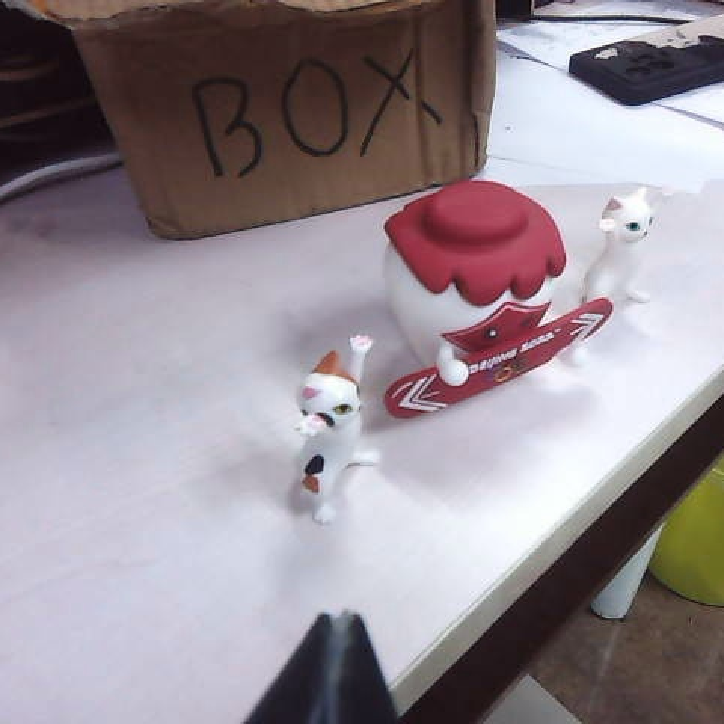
1. Which vertical adjustment, up or down in the camera picture, aims the jaws straight at the ragged brown cardboard box near (257, 112)?
In the camera picture, the jaws need to travel toward the ragged brown cardboard box near (257, 112) by going up.
2. How far should the hand move laterally to line up with the ragged brown cardboard box near (257, 112)?
The side offset from the fingertips to the ragged brown cardboard box near (257, 112) works out to 3 inches to the left.
3. How much distance separates the camera from the ragged brown cardboard box near (257, 112)?
The depth of the ragged brown cardboard box near (257, 112) is 13 inches.
